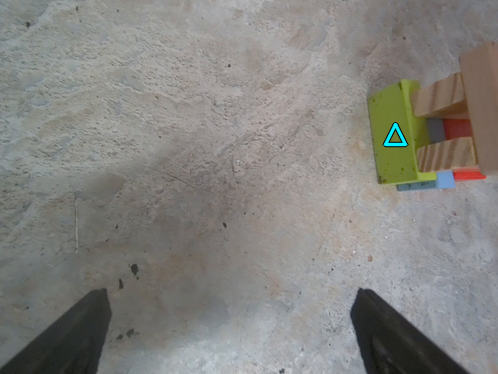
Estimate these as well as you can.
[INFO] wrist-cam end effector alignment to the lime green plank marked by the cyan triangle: Right 10.9 cm, up 1.7 cm
